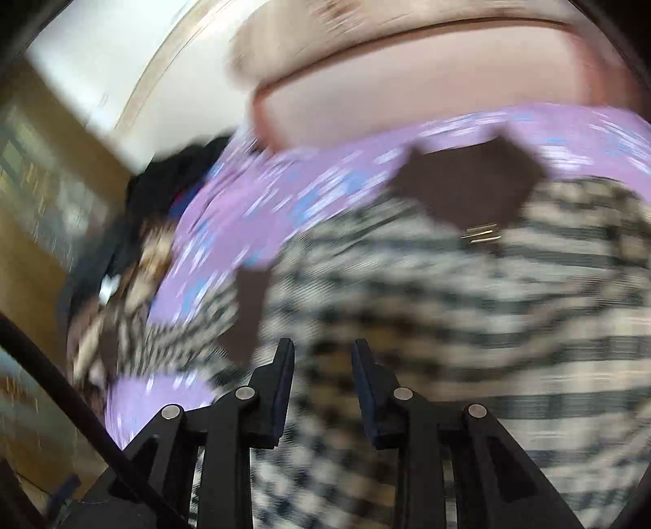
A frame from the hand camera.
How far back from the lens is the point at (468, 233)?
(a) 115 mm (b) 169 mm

b

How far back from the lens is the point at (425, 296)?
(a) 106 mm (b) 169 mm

b

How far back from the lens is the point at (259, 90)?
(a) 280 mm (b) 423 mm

b

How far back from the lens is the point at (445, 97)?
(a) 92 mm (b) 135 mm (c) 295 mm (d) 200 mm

c

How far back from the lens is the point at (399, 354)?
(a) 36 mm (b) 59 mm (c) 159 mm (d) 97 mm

c

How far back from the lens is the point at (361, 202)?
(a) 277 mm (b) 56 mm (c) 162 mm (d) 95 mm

a

